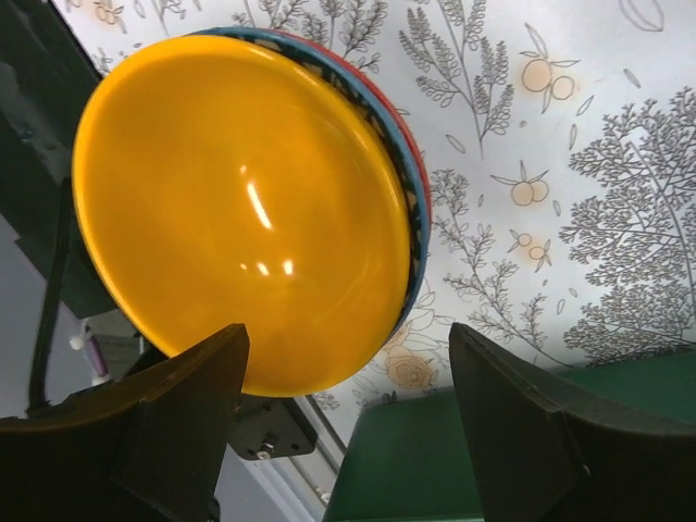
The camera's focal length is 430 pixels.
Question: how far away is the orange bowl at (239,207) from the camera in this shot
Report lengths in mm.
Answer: approx. 164 millimetres

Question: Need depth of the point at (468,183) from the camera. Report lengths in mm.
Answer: approx. 187 millimetres

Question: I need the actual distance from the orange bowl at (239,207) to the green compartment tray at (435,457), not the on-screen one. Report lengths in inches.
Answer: approx. 5.9 inches

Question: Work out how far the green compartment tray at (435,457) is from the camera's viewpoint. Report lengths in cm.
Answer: approx. 20.9 centimetres

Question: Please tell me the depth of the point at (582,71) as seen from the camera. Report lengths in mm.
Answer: approx. 156 millimetres

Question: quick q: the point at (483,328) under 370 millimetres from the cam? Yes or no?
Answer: yes

